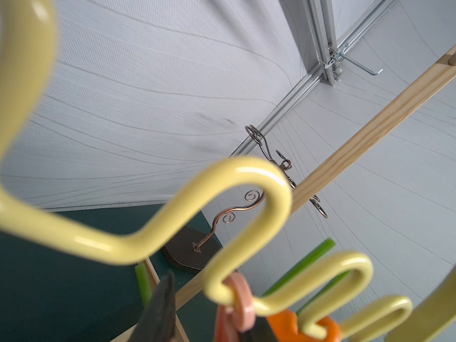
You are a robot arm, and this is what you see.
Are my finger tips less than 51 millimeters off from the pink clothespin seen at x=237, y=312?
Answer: yes
